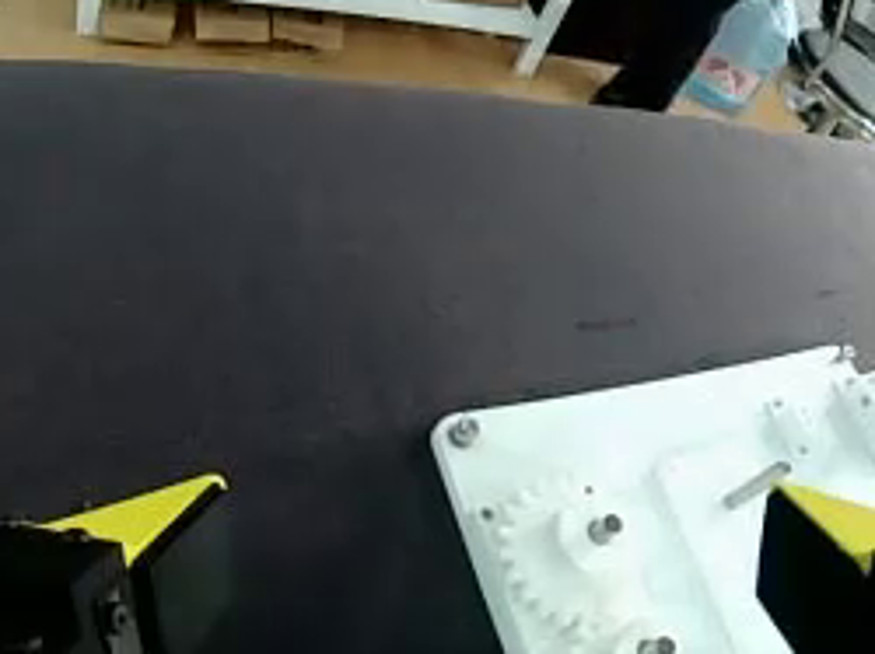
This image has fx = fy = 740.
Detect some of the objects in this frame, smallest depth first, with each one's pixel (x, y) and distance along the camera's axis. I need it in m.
1. cardboard box: [215, 22]; 1.443 m
2. cardboard box: [320, 33]; 1.541 m

